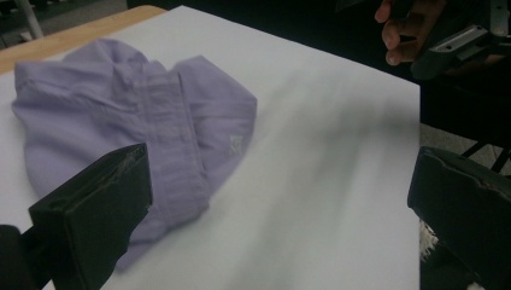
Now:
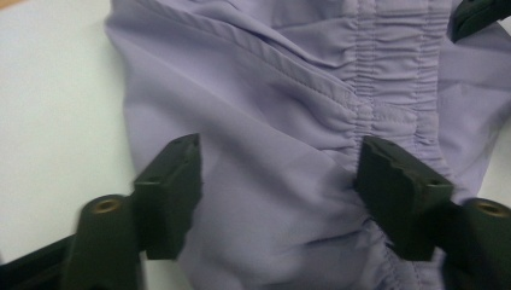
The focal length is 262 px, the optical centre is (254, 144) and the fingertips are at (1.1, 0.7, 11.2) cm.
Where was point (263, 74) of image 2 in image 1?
[102, 120]
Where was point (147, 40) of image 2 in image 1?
[40, 111]
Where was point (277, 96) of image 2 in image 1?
[111, 129]
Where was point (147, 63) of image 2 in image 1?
[39, 123]
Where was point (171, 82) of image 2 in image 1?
[55, 132]
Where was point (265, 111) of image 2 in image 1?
[107, 139]
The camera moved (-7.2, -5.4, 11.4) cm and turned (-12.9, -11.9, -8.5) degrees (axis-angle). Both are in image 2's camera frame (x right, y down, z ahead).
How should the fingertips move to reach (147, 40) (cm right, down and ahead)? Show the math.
Match in image 1: (40, 111)
Lens distortion: small, but the parallax is too slight for a reliable depth
Depth by eye ≈ 14.3 cm
Right of the camera = (x - centre x) * depth / focal length = (147 - 254) * 14.3 / 262 = -5.8 cm
Down from the camera = (y - centre y) * depth / focal length = (40 - 144) * 14.3 / 262 = -5.7 cm
From the fingertips = (right, down, depth) - fingertips = (-5.8, -5.7, 14.3) - (1.1, 0.7, 11.2) = (-6.9, -6.4, 3.1) cm
Between the fingers? no
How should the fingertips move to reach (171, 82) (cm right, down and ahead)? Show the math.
Match in image 1: (55, 132)
Lens distortion: small
Without the rotation = (55, 132) rotated by (12.9, 11.9, 8.5) degrees = (131, 53)
Shift in x = 131 - 171 = -40 px
Pixels from centre = 131 - 254 = -123 px
Depth = (focal length * move right - pixels from centre * move ahead) / shift = (262 * (-7.2) - (-123) * 11.4) / (-40) = (-1886.4 - (-1402.2)) / (-40) = -484.2 / (-40) = 12.1 cm
Right of the camera = (x - centre x) * depth / focal length = (171 - 254) * 12.1 / 262 = -3.8 cm
Down from the camera = (y - centre y) * depth / focal length = (82 - 144) * 12.1 / 262 = -2.9 cm
From the fingertips = (right, down, depth) - fingertips = (-3.8, -2.9, 12.1) - (1.1, 0.7, 11.2) = (-4.9, -3.6, 0.9) cm
Between the fingers? no
